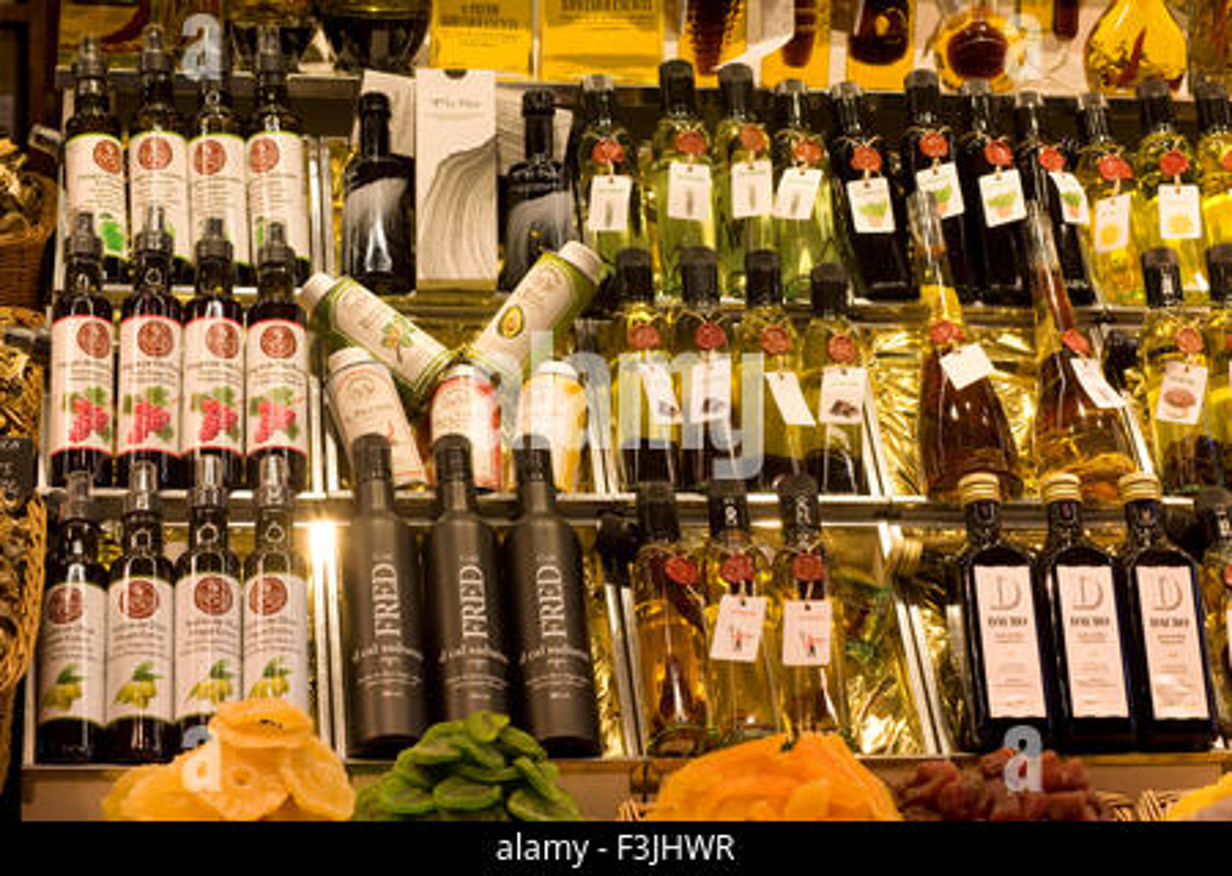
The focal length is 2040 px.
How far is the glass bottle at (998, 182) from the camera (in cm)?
321.7
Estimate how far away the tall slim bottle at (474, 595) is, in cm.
262.9
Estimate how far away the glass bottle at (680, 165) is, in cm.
318.4
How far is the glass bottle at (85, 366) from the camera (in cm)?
278.5
